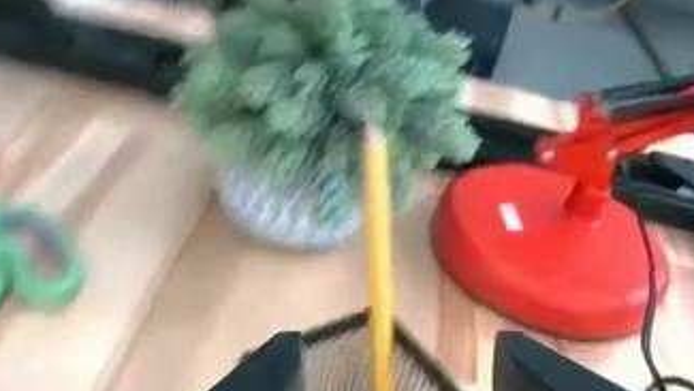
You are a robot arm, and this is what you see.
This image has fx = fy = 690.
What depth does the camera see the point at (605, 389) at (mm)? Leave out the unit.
83

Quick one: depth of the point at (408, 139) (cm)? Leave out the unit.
34.2

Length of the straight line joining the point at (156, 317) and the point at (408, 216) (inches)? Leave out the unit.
7.1

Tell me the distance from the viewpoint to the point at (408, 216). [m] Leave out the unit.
0.445

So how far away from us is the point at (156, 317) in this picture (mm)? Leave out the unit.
329

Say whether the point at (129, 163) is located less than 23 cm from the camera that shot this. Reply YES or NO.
NO

